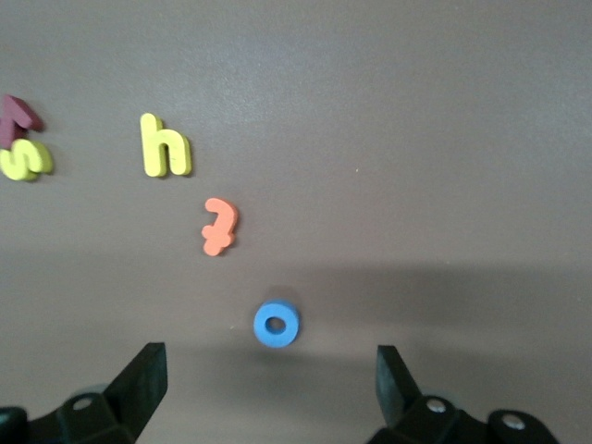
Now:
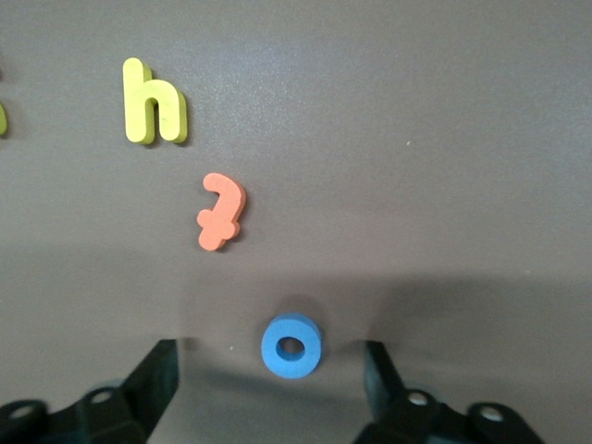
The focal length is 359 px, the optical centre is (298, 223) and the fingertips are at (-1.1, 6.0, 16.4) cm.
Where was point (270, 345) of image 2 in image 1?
[260, 323]
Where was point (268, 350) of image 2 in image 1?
[259, 327]
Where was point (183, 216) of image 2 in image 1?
[190, 231]
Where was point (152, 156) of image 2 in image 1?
[165, 185]
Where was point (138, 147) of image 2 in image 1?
[154, 179]
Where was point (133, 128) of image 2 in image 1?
[150, 165]
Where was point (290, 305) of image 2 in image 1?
[276, 293]
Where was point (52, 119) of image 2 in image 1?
[87, 159]
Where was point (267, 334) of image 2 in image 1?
[258, 315]
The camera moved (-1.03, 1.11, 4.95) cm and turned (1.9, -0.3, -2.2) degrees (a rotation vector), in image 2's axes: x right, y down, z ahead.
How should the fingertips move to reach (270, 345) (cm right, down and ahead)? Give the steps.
In image 1: (260, 323)
Lens distortion: small, but the parallax is too slight for a reliable depth
Depth by eye ≈ 14.5 cm
Right of the camera = (x - centre x) * depth / focal length = (270 - 298) * 14.5 / 359 = -1.1 cm
Down from the camera = (y - centre y) * depth / focal length = (345 - 223) * 14.5 / 359 = 4.9 cm
From the fingertips = (right, down, depth) - fingertips = (-1.1, 4.9, 14.5) - (-1.1, 6.0, 16.4) = (0.0, -1.1, -1.9) cm
Is that point where the fingertips would close? maybe
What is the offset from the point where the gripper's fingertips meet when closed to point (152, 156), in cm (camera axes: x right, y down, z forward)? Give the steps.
In image 1: (165, 185)
Lens distortion: small
Without the rotation = (165, 185) rotated by (-1.9, 0.3, 2.2) degrees = (169, 192)
Disparity in y = 192 - 156 = 36 px
Pixels from centre = 192 - 223 = -31 px
Depth = (focal length * move down - pixels from centre * move ahead) / disparity = (359 * 1.11 - (-31) * 4.95) / 36 = (398.49 - (-153.45)) / 36 = 551.94 / 36 = 15.3 cm
Right of the camera = (x - centre x) * depth / focal length = (152 - 298) * 15.3 / 359 = -6.2 cm
Down from the camera = (y - centre y) * depth / focal length = (156 - 223) * 15.3 / 359 = -2.9 cm
From the fingertips = (right, down, depth) - fingertips = (-6.2, -2.9, 15.3) - (-1.1, 6.0, 16.4) = (-5.1, -8.9, -1.1) cm
Is that point where the fingertips would close? no
